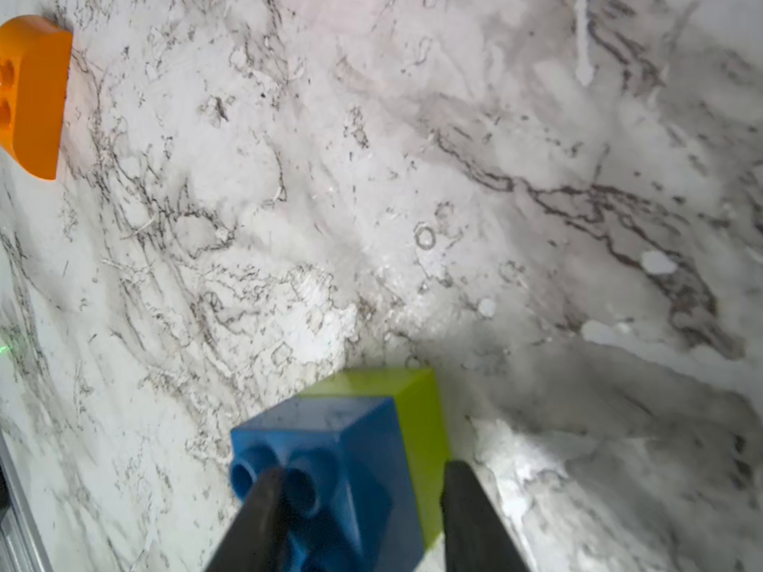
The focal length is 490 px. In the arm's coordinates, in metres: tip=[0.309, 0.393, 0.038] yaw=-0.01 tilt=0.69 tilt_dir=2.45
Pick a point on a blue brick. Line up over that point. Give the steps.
Blue brick: at (334, 437)
Spot straight below the gripper: (365, 500)
Offset right in the image ≈ -0.001 m
Offset up in the image ≈ 0.015 m
Image right, in the arm's axes = (cos(yaw), sin(yaw)) = (cos(-0.01), sin(-0.01)) = (1.000, -0.010)
Image up, in the arm's axes = (-sin(yaw), cos(yaw)) = (0.010, 1.000)
Move = offset right × image right + offset up × image up = -0.001 × (1.000, -0.010) + 0.015 × (0.010, 1.000) = (-0.001, 0.015) m
Goal = tip + move = (0.309, 0.393) + (-0.001, 0.015) = (0.308, 0.408) m
Distance to move = √((-0.001)² + 0.015²) = 0.015 m
Lined up before the move (within 0.02 m)? 0.015 < 0.02, so yes
